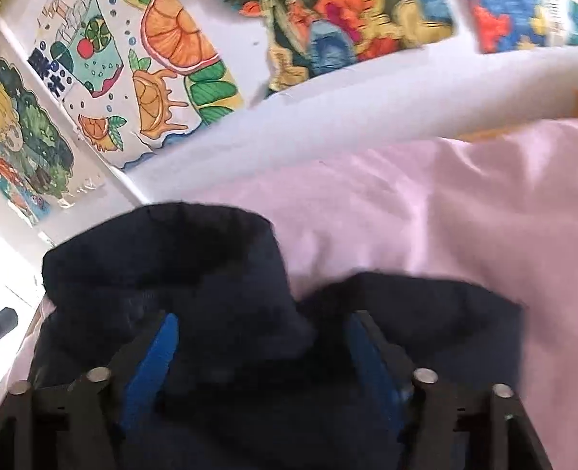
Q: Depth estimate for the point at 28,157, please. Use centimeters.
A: 43.4
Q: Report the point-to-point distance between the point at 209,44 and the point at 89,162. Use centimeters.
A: 31.4
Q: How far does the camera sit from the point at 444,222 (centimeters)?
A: 20.7
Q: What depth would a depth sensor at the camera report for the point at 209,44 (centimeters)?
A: 27.0
